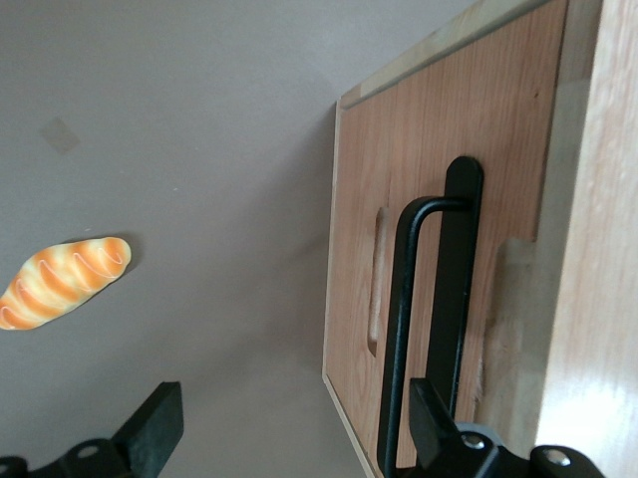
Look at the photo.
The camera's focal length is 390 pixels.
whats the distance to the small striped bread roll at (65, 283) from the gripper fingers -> ~297 millimetres
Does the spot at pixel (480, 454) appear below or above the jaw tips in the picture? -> below
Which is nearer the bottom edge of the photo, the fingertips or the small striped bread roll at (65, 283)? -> the fingertips
